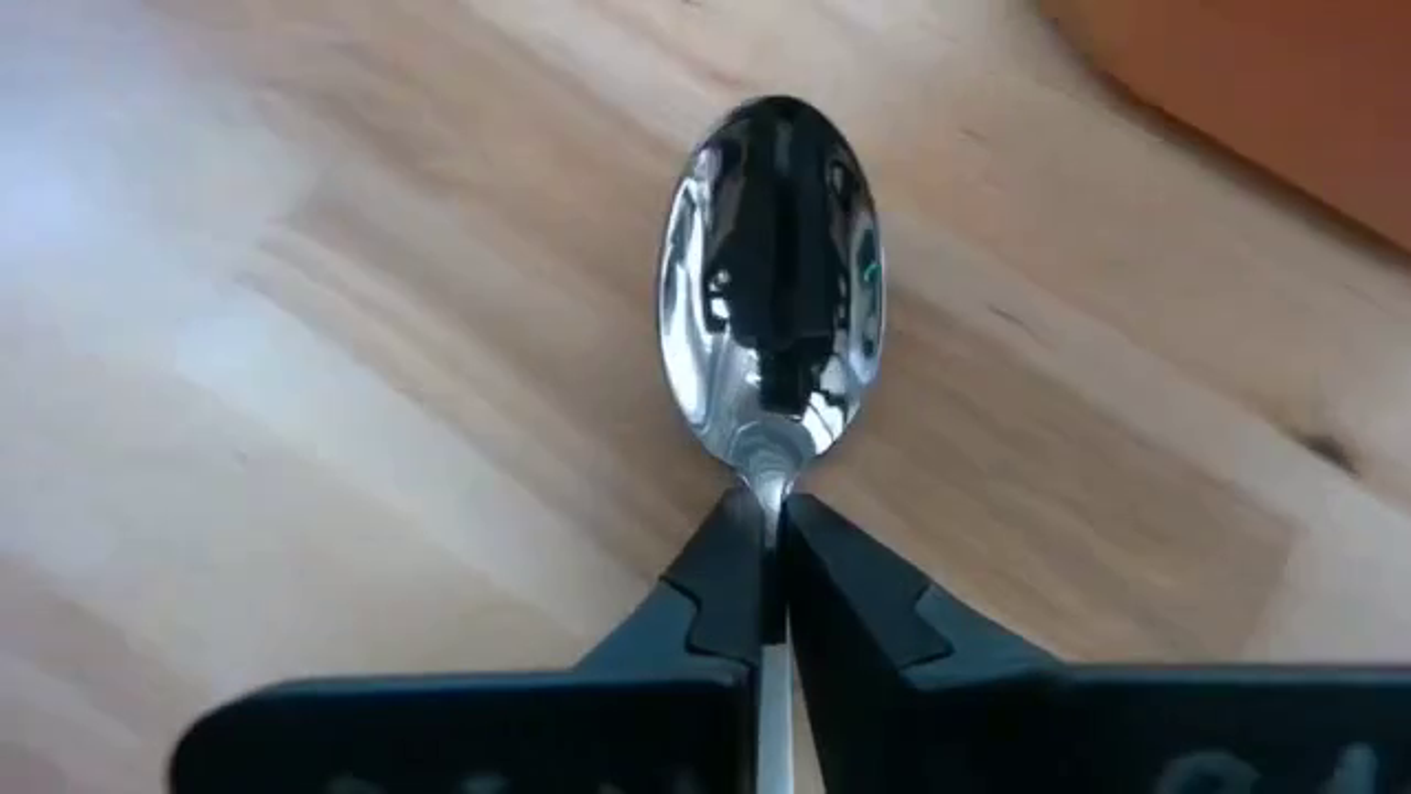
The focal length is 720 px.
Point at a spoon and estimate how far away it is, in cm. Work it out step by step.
Location: (772, 287)
Edges: (660, 334), (880, 334)
Size in pixels = 880 - 660 = 220 px
True size ~ 3.2 cm
Distance from the camera = focal length * true size / size in pixels = 720 * 3.2 / 220 = 10.5 cm
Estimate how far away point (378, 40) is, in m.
0.124
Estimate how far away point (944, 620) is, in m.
0.066
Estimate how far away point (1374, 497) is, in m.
0.114
